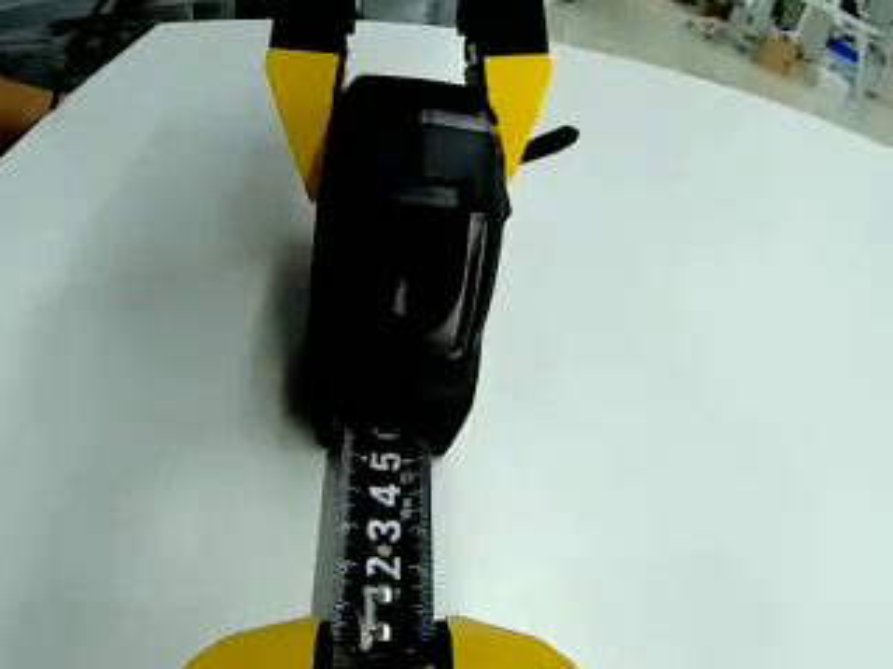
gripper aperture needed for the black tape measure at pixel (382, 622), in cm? 2.1 cm.
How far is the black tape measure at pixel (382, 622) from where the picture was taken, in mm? 121 mm.
